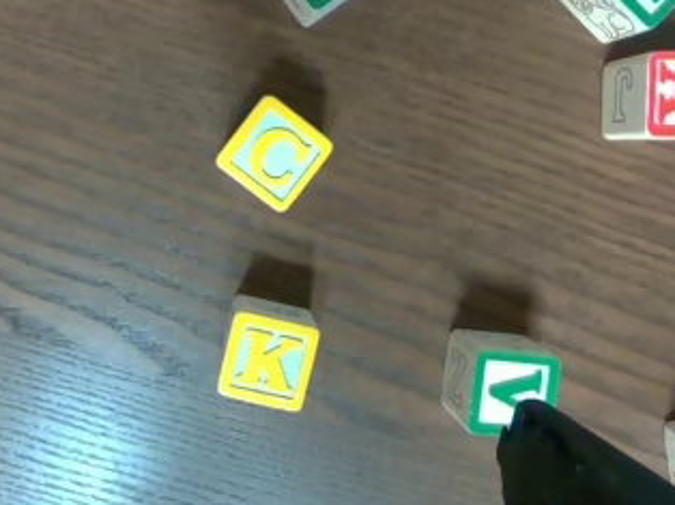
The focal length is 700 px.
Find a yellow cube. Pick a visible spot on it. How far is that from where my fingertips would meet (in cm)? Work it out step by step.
Where the fingertips would meet: at (231, 441), depth ≈ 9.5 cm
Yellow cube: at (271, 157), depth ≈ 23.8 cm
Forward = object depth - fingertip depth = 23.8 - 9.5 = 14.3 cm
Right of the fingertips ≈ 1.2 cm
Down from the fingertips ≈ -4.6 cm
Total distance = √(forward² + right² + down²) = √(14.3² + 1.2² + (-4.6)²) = 15.1 cm
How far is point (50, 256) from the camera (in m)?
0.268
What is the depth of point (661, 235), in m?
0.272
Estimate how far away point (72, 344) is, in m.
0.270
